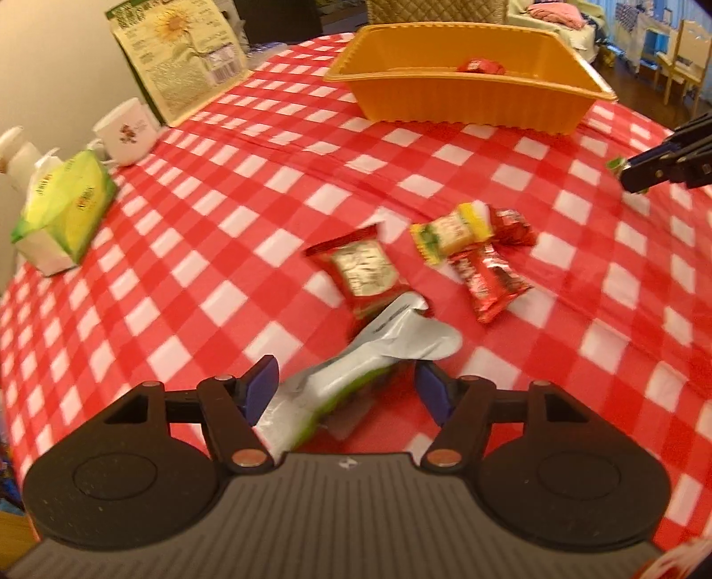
* **the silver-green packet located at (356, 370) z distance from camera:** 5.9 inches
* **camera depth of point (458, 220):** 7.8 inches
* **range the silver-green packet located at (356, 370) to point (527, 86):** 10.4 inches
* **point (527, 86) depth value:** 8.5 inches
